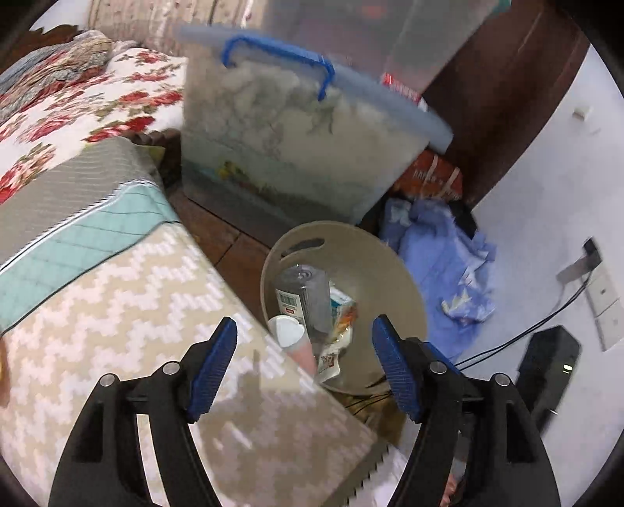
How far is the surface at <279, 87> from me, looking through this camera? 0.253 m
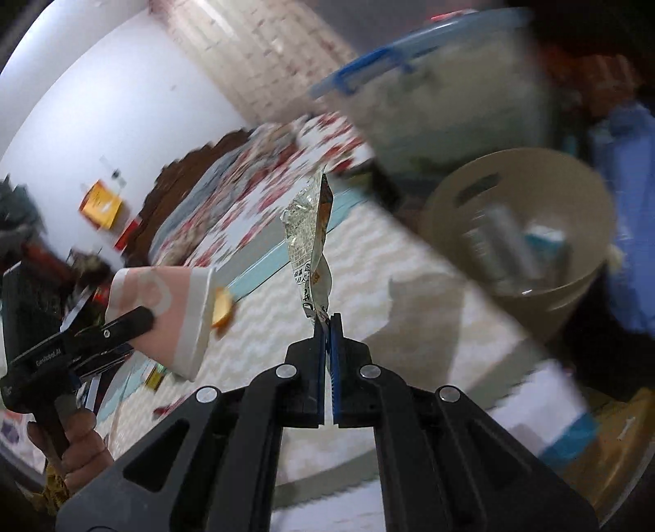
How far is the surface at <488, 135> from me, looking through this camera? 0.288 m
